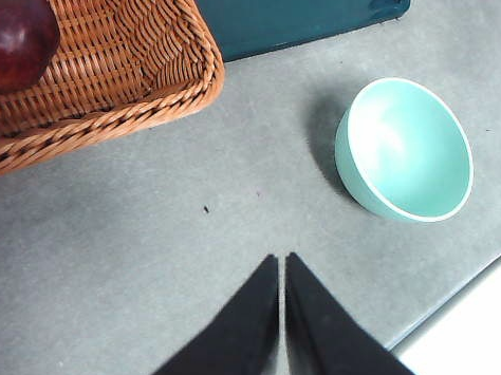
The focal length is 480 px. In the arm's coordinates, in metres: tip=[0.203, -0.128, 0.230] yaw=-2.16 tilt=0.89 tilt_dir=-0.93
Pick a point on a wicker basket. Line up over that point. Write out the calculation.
Wicker basket: pixel (137, 79)
Spot straight below the gripper: (153, 343)
Gap right in the picture: about -0.035 m
Gap up in the picture: about 0.175 m
Picture right, in the arm's axes = (cos(yaw), sin(yaw)) = (cos(-2.16), sin(-2.16)) = (-0.556, -0.831)
Picture up, in the arm's axes = (-sin(yaw), cos(yaw)) = (0.831, -0.556)
Move = gap right * picture right + gap up * picture up = -0.035 * (-0.556, -0.831) + 0.175 * (0.831, -0.556) = (0.165, -0.068) m
Goal = tip + move = (0.203, -0.128) + (0.165, -0.068) = (0.368, -0.196) m
Distance to move = sqrt(0.165^2 + (-0.068)^2) = 0.178 m
Lined up already (within 0.02 m)? 0.178 >= 0.02, so no
